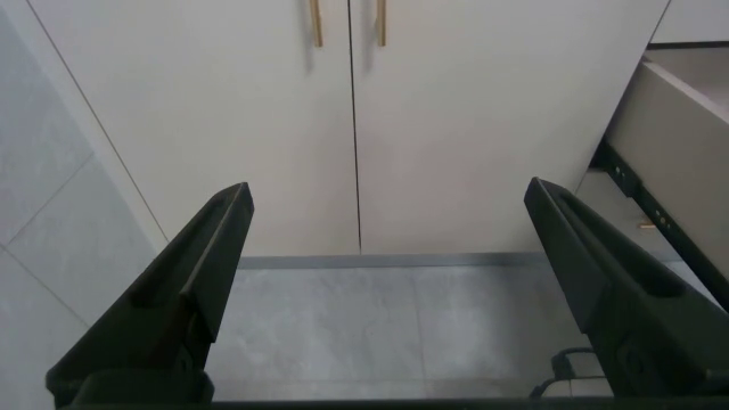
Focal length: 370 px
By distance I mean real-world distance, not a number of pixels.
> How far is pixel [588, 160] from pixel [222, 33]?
About 24.2 inches.
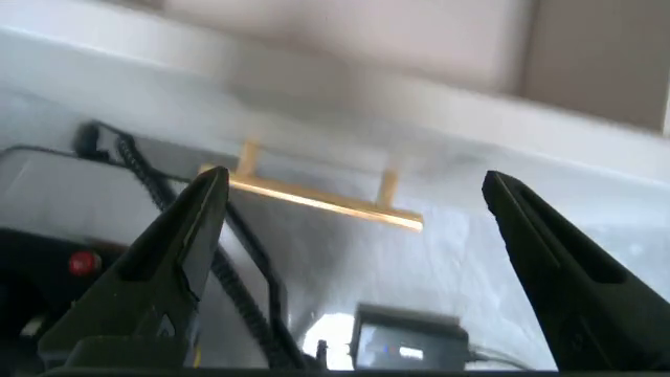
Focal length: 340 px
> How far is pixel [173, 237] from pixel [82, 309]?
About 1.2 inches.
